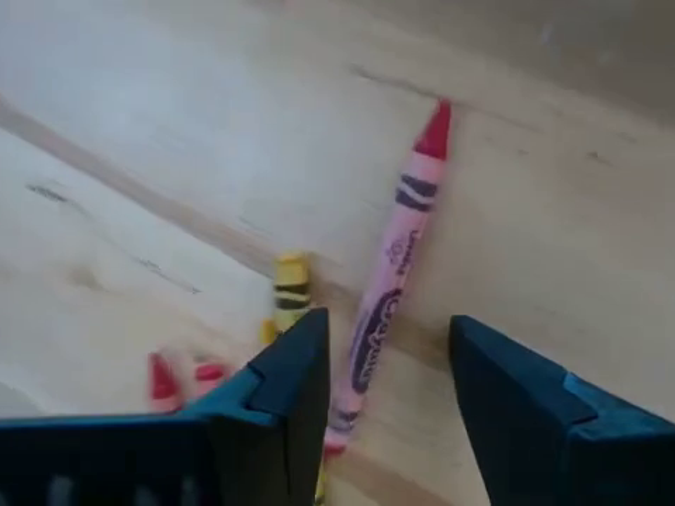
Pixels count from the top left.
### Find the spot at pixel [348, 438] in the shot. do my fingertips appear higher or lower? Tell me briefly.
The fingertips are higher in the shot.

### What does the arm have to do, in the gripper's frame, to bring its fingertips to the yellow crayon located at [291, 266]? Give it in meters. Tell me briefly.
Looks like 0.028m left, 0.010m up and 0.016m forward.

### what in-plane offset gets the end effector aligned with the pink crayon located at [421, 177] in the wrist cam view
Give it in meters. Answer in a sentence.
I'd say 0.004m right and 0.035m up.

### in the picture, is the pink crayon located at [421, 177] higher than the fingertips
Yes.

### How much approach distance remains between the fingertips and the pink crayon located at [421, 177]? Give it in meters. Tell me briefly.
Roughly 0.009m ahead of the tips.

